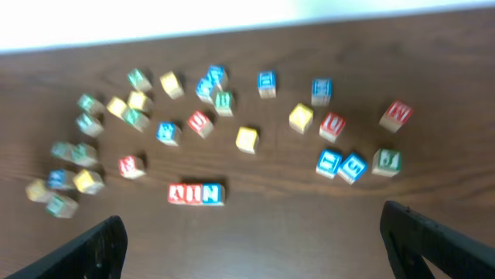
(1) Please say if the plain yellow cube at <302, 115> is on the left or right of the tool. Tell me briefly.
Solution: Right, judging by the image.
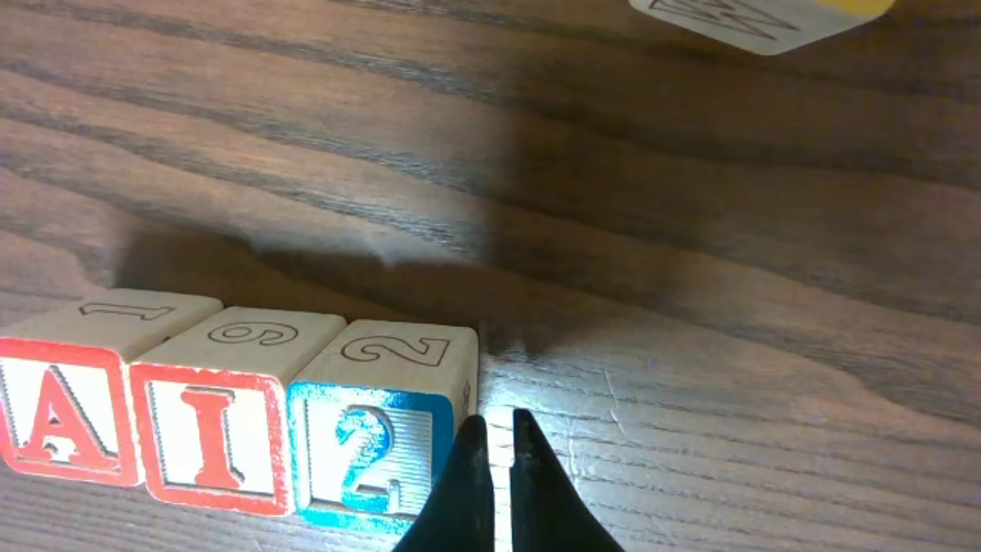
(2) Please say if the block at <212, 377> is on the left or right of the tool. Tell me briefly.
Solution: Left, judging by the image.
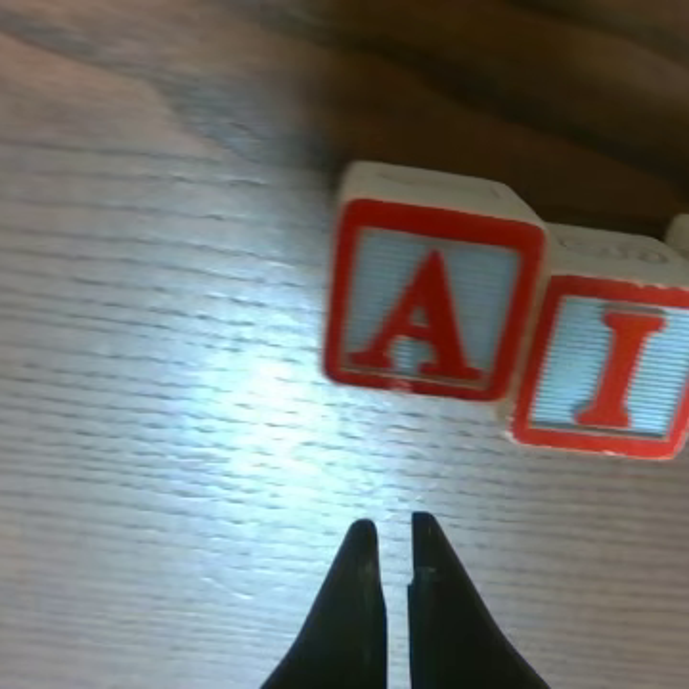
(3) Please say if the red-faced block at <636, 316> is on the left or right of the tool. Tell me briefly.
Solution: Right, judging by the image.
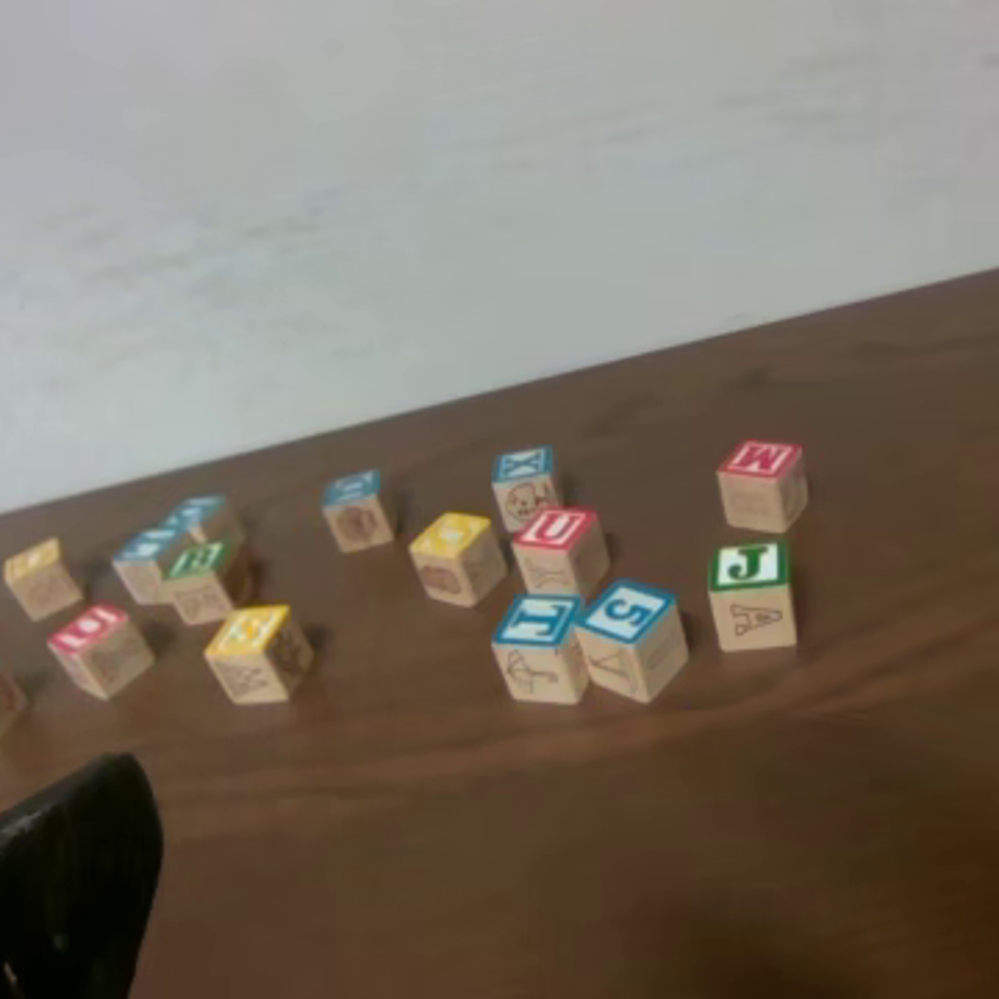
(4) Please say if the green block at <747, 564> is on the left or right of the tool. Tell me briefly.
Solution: Right, judging by the image.
